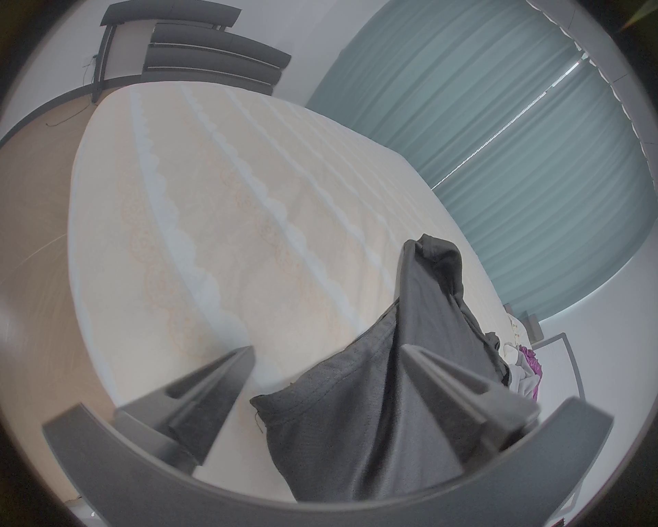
How far back from the lens is the spot at pixel (379,339) (m)? Answer: About 0.136 m
Does the camera see the spot at pixel (171,218) from a shorter distance than the spot at pixel (220,114)? Return a boolean. Answer: True
Is it the case that the spot at pixel (350,355) is closer to the camera than the spot at pixel (301,101)? Return a boolean. Answer: True
Could you estimate how far the spot at pixel (273,190) is from the camera (m)? Answer: About 0.154 m
Estimate how far from the lens the spot at pixel (196,139) is. I need it in m. Answer: About 0.127 m
